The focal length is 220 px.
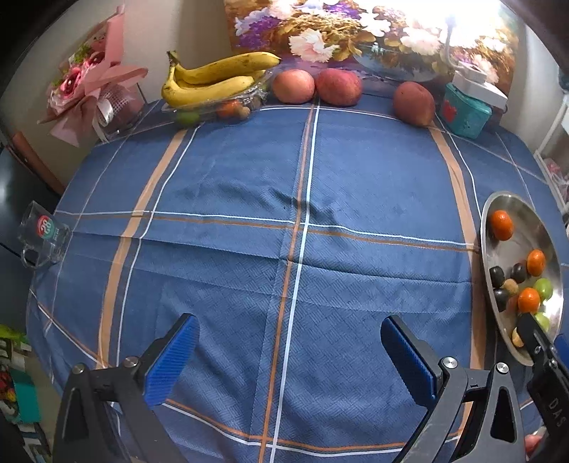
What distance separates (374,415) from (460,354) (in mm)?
106

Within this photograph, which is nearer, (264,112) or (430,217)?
(430,217)

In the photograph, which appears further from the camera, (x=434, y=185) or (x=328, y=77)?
(x=328, y=77)

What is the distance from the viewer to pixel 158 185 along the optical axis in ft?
0.879

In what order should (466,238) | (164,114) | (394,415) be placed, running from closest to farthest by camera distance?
(394,415)
(466,238)
(164,114)

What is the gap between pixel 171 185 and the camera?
26.3 centimetres

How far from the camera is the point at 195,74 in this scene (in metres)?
0.261

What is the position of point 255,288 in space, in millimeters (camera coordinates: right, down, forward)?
(-30, 35, 199)

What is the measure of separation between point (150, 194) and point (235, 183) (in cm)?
13.5

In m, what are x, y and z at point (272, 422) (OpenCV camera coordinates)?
(-0.014, 0.149, 0.146)

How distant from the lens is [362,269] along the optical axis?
0.196 meters

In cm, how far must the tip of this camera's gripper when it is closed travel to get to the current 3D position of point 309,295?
6.5

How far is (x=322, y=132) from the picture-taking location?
0.272 m

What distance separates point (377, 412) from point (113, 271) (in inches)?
13.28

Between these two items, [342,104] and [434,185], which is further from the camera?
[342,104]

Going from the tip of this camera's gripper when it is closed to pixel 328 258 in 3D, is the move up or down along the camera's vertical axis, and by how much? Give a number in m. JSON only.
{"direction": "up", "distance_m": 0.027}

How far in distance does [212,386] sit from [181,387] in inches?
1.38

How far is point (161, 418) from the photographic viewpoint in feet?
0.484

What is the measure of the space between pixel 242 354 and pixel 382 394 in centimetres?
13.0

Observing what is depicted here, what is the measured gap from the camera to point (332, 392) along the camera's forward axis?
0.507ft

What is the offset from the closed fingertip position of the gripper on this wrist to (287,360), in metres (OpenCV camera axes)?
(0.000, 0.059, 0.040)

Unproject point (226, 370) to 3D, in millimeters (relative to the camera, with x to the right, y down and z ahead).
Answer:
(-55, 108, 169)

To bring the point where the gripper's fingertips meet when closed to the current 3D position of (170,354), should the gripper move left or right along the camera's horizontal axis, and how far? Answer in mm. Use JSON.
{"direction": "left", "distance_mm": 49}

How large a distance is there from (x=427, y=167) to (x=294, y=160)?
0.181 meters

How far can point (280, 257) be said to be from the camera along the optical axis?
0.681 ft

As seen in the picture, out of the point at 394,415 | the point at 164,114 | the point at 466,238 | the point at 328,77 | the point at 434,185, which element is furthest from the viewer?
the point at 164,114

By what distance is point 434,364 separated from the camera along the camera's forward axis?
62 mm
